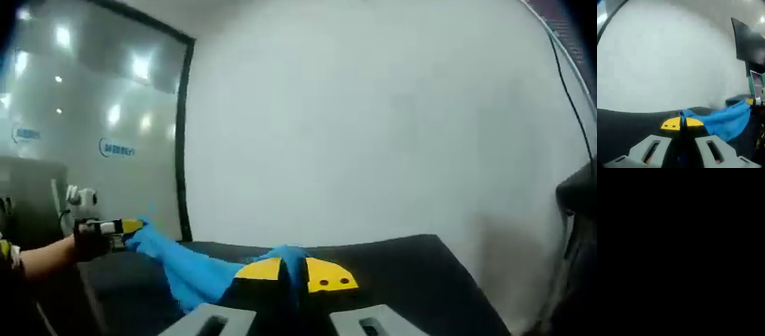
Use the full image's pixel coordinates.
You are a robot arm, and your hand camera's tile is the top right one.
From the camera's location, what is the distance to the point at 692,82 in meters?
0.818

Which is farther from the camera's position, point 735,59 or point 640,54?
point 735,59

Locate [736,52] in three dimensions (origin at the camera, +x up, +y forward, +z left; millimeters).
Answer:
(230, 391, -405)

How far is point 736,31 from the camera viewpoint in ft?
1.102

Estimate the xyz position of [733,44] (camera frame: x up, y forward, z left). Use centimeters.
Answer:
(118.2, 155.0, -153.6)

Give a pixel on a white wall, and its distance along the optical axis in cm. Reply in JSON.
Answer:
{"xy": [667, 63], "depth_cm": 68.4}

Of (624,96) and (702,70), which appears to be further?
(702,70)

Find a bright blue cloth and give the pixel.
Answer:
[726,119]

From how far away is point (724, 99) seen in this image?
1163mm

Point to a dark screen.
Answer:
[751,45]

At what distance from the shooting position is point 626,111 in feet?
1.564

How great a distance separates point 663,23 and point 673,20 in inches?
6.73

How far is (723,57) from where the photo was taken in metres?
1.171

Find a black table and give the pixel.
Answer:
[614,122]

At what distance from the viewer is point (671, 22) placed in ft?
2.317

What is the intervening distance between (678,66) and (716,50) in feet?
2.756

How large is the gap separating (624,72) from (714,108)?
1214mm

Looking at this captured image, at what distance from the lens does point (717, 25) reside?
1255mm

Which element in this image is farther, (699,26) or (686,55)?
(699,26)

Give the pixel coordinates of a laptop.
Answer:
(760, 82)

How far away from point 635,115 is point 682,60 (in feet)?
2.255

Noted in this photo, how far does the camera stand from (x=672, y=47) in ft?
2.329
